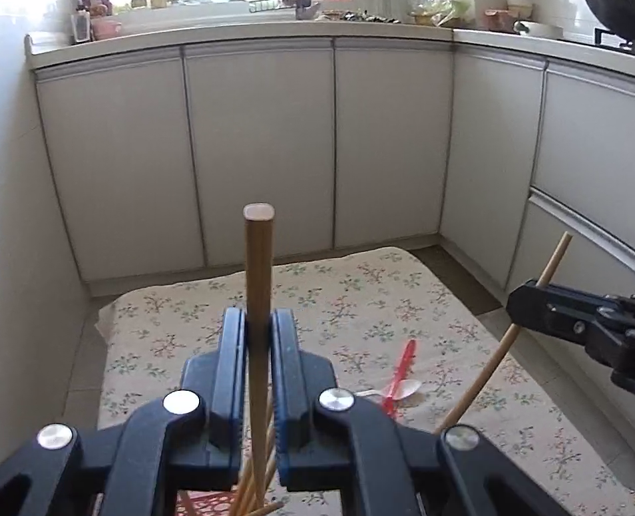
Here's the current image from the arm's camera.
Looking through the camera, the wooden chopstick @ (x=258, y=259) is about 9.9 centimetres away.
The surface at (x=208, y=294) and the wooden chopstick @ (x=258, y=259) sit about 60.6 centimetres from each other.
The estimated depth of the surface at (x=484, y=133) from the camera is 102.8 centimetres.
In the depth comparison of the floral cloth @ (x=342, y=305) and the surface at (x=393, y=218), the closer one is the floral cloth @ (x=342, y=305).
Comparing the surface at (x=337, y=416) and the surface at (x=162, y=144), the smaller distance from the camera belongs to the surface at (x=337, y=416).
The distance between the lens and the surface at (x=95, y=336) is 98.1 centimetres.
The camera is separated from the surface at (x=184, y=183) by 100.0 centimetres.
